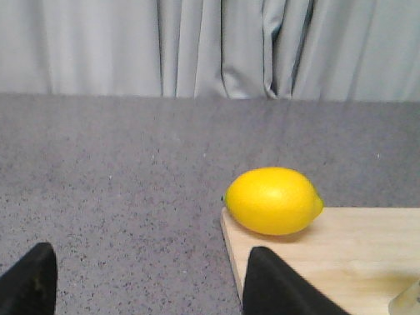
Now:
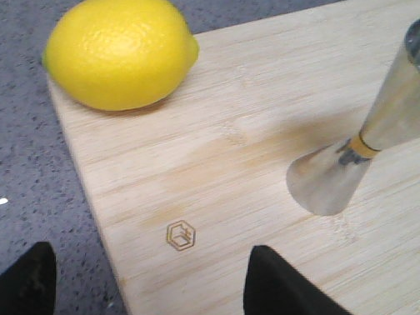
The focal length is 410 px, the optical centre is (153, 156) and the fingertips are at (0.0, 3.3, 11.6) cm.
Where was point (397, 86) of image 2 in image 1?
out of view
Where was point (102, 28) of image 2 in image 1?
[263, 181]
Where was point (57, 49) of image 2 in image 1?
[234, 189]
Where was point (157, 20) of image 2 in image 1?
[295, 181]
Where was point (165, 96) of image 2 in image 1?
[297, 231]
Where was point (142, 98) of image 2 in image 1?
[282, 228]
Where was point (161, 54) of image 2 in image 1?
[296, 200]
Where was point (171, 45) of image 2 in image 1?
[303, 196]
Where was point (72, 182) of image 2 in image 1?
[227, 273]
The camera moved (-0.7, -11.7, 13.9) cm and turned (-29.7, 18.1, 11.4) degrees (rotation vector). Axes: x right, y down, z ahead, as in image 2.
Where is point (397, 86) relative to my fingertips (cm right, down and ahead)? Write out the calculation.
In image 1: out of view, so can't triangulate
Depth ≈ 17.0 cm
Right of the camera ≈ 10.0 cm
Down from the camera ≈ -2.8 cm
From the fingertips = (right, down, depth) - fingertips = (10.0, -2.8, 17.0) - (0.0, 3.3, 11.6) = (10.0, -6.1, 5.4) cm
Would the fingertips close on that exact spot? no
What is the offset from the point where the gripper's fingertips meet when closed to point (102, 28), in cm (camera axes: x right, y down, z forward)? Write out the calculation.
In image 1: (263, 181)
Lens distortion: small
With the camera's turn undone = (263, 181) rotated by (29.7, -18.1, -11.4) degrees = (114, -55)
Parallax in y = -55 - 28 = -83 px
Pixels from centre = -55 - 156 = -211 px
Depth = (focal length · move down - pixels from centre · move ahead) / parallax = (410 · (-11.7) - (-211) · 13.9) / (-83) = (-4797 - (-2932.9)) / (-83) = -1864.1 / (-83) = 22.5 cm
Right of the camera = (x - centre x) · depth / focal length = (102 - 153) · 22.5 / 410 = -2.8 cm
Down from the camera = (y - centre y) · depth / focal length = (28 - 156) · 22.5 / 410 = -7.0 cm
From the fingertips = (right, down, depth) - fingertips = (-2.8, -7.0, 22.5) - (0.0, 3.3, 11.6) = (-2.8, -10.3, 10.9) cm
Would the fingertips close on that exact spot? no
